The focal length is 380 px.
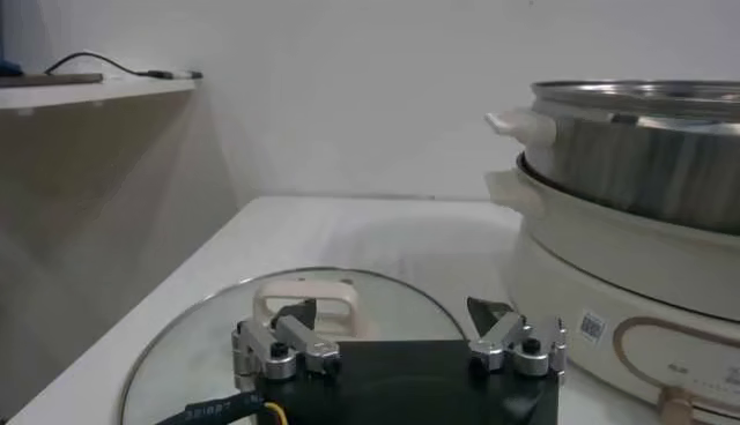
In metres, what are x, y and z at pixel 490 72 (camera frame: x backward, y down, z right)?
(-0.609, -0.232, 0.189)

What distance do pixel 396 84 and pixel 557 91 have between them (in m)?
0.381

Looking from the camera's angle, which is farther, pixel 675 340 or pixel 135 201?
pixel 135 201

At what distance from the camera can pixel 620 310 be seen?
271 mm

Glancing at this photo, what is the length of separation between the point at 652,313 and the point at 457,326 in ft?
0.518

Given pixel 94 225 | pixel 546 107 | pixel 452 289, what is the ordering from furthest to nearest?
pixel 94 225 > pixel 452 289 > pixel 546 107

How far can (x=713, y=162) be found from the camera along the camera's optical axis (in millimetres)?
210

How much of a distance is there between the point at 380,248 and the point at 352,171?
0.721 feet

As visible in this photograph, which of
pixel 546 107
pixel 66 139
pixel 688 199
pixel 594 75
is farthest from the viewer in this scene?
pixel 66 139

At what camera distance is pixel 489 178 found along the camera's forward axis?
381 mm

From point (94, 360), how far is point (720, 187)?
0.477 meters

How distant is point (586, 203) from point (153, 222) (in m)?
0.779

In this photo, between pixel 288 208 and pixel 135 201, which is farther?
pixel 135 201

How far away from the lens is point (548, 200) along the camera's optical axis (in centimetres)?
30.3

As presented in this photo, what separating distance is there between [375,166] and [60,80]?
455mm

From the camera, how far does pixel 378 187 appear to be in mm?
702

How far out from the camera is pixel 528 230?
0.350 m

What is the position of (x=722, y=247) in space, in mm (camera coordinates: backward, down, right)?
(-221, 19, 205)

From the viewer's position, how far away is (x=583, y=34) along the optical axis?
57.6 centimetres

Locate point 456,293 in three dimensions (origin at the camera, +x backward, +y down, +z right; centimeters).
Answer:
(-42.5, 8.7, 9.2)

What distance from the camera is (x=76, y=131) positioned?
0.704 metres

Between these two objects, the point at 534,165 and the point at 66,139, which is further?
the point at 66,139

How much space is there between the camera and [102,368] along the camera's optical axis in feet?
1.050
